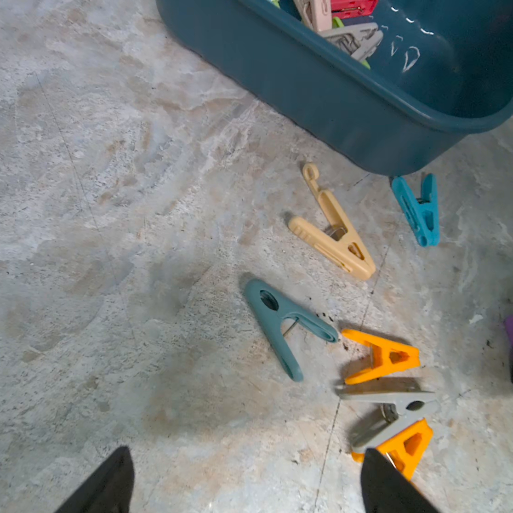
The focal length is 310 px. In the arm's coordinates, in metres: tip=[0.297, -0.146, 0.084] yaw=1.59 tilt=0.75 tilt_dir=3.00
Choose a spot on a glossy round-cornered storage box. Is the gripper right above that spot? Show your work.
Glossy round-cornered storage box: at (313, 86)
Where the gripper would land: (226, 420)
Gap right in the image ≈ 0.043 m
Gap up in the image ≈ 0.170 m
Image right, in the arm's axes = (cos(yaw), sin(yaw)) = (cos(1.59), sin(1.59)) = (-0.019, 1.000)
Image up, in the arm's axes = (-sin(yaw), cos(yaw)) = (-1.000, -0.019)
Move = gap right × image right + gap up × image up = 0.043 × (-0.019, 1.000) + 0.170 × (-1.000, -0.019) = (-0.171, 0.040) m
Goal = tip + move = (0.297, -0.146) + (-0.171, 0.040) = (0.126, -0.106) m
Length of the move = √((-0.171)² + 0.040²) = 0.176 m
Lined up (within 0.02 m)? 0.176 ≥ 0.02, so no
